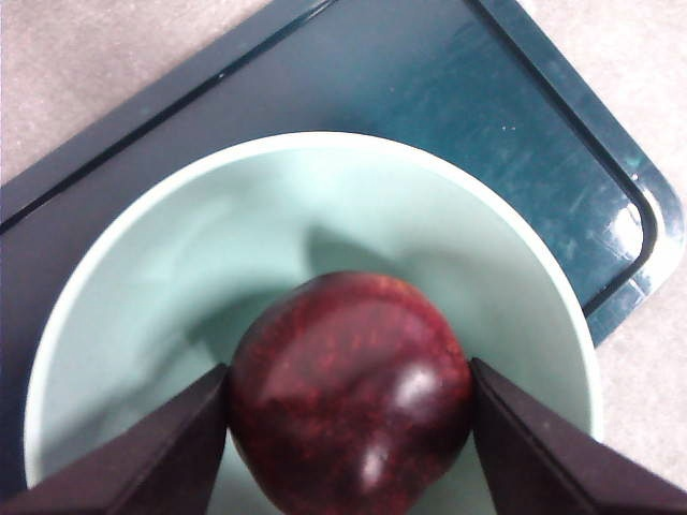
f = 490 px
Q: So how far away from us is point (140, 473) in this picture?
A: ~78 mm
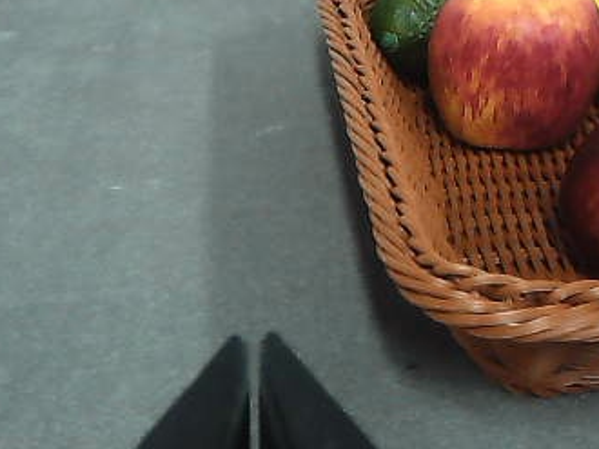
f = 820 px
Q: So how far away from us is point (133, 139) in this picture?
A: ~399 mm
